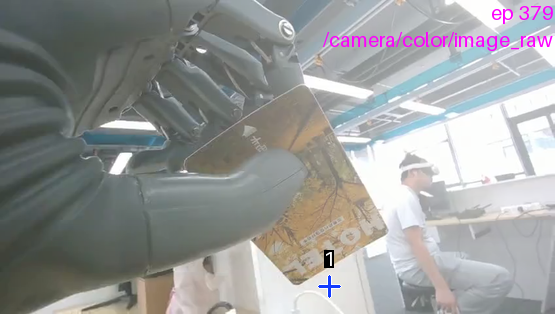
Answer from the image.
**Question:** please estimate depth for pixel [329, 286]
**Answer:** Roughly 44.7 cm

